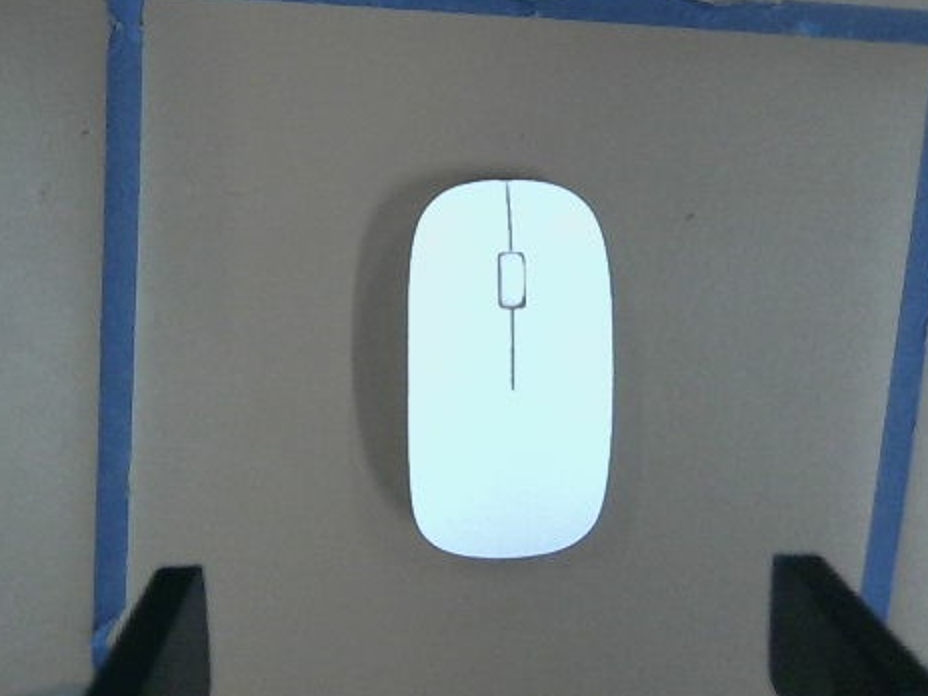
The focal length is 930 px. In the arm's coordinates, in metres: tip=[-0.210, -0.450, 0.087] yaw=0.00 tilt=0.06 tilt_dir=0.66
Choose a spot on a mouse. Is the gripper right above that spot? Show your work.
Mouse: pixel (511, 335)
Where the gripper would land: (447, 442)
Error right in the picture: about 0.018 m
Error up in the picture: about 0.029 m
Picture right, in the arm's axes = (cos(yaw), sin(yaw)) = (cos(0.00), sin(0.00)) = (1.000, 0.000)
Picture up, in the arm's axes = (-sin(yaw), cos(yaw)) = (0.000, 1.000)
Move = error right * picture right + error up * picture up = 0.018 * (1.000, 0.000) + 0.029 * (0.000, 1.000) = (0.018, 0.029) m
Target = tip + move = (-0.210, -0.450) + (0.018, 0.029) = (-0.192, -0.421) m
Distance to move = sqrt(0.018^2 + 0.029^2) = 0.034 m
Lined up (within 0.02 m)? 0.034 >= 0.02, so no
